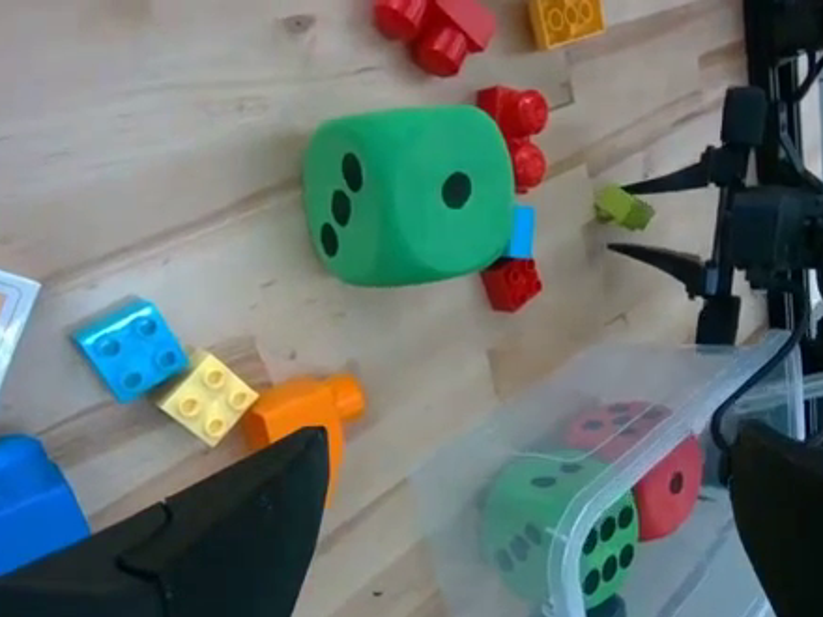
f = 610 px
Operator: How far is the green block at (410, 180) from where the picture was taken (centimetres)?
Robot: approximately 26 cm
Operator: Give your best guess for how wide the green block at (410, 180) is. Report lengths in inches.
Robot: approximately 4 in
